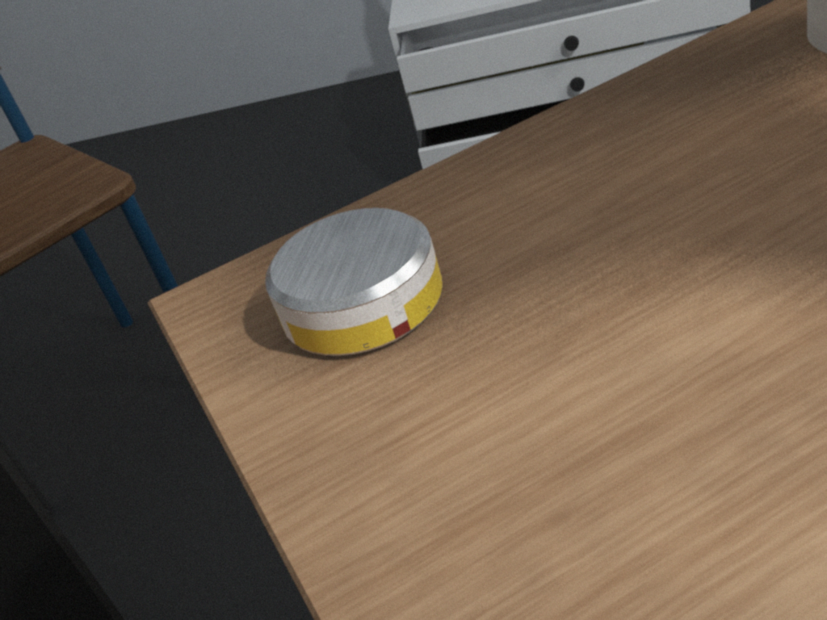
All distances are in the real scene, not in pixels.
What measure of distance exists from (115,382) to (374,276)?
159.9 centimetres

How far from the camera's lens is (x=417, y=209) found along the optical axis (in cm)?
55.5

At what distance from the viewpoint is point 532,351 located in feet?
1.416

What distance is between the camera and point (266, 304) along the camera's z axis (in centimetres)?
51.5

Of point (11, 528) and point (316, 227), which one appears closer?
point (316, 227)

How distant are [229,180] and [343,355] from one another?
84.51 inches

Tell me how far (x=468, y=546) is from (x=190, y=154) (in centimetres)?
251.1

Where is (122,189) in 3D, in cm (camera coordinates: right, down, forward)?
(-47.4, -19.7, 155.2)

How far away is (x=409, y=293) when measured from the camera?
449mm

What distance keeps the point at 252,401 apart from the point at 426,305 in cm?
9.5

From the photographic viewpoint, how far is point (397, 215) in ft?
1.592

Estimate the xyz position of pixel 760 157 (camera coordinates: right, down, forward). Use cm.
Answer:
(18.6, -8.2, 51.0)

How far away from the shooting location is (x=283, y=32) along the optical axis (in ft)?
9.094

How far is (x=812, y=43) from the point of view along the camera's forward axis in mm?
595

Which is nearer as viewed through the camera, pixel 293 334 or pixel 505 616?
pixel 505 616

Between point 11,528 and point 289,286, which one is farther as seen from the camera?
point 11,528

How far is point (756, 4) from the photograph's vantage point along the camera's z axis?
2.592 meters
